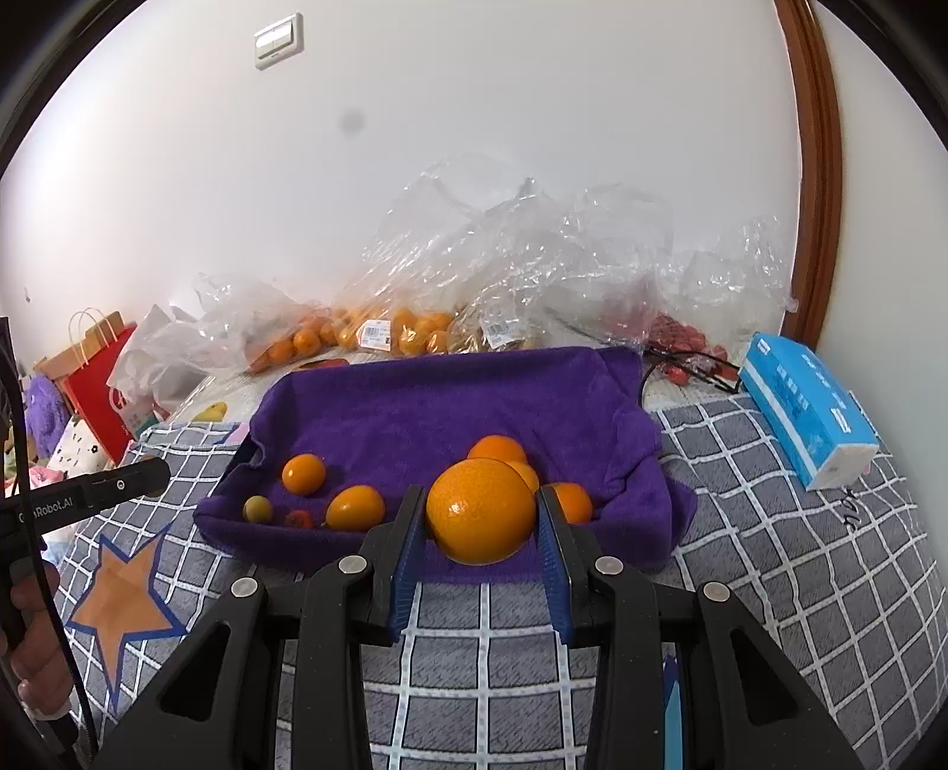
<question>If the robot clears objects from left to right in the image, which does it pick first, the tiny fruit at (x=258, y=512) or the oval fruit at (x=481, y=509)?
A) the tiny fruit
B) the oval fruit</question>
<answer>A</answer>
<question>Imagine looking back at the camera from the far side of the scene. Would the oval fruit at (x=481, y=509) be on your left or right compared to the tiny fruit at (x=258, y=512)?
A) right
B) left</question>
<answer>B</answer>
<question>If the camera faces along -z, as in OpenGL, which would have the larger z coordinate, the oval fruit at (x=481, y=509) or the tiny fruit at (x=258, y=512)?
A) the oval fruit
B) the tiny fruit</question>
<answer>A</answer>
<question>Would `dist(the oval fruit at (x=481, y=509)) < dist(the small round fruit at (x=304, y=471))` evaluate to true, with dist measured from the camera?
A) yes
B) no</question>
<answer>A</answer>
